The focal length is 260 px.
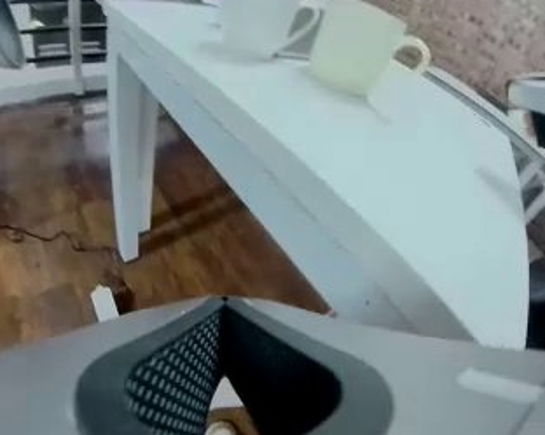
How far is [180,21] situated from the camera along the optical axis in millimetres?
270

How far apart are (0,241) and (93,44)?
138.0 centimetres

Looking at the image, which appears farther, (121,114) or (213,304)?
(121,114)

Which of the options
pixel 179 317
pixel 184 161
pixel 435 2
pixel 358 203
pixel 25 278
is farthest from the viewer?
pixel 435 2

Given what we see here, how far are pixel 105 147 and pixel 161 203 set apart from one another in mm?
455

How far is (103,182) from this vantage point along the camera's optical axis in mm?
994

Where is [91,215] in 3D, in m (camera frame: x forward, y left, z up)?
(0.887, 0.702, -0.015)

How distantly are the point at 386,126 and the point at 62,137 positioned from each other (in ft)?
4.792

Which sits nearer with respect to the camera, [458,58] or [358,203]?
[358,203]

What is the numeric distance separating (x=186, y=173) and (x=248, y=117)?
115.5cm

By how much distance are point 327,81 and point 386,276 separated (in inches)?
8.71

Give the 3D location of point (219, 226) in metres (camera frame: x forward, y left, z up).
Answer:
(1.119, 0.226, -0.041)

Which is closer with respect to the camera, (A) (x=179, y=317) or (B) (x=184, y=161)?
(A) (x=179, y=317)

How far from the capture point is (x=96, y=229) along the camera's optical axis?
867mm

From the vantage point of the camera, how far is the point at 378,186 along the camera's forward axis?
0.507 ft

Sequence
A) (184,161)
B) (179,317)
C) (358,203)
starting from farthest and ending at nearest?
(184,161) > (358,203) > (179,317)

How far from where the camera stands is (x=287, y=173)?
15.3cm

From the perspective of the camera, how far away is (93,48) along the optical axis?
123.6 centimetres

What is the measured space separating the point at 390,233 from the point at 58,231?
107.5 centimetres

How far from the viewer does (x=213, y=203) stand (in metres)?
1.185

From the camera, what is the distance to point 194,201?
3.762 feet

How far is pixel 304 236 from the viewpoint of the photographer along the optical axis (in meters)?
0.165

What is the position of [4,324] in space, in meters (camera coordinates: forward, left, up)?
(0.549, 0.789, -0.378)
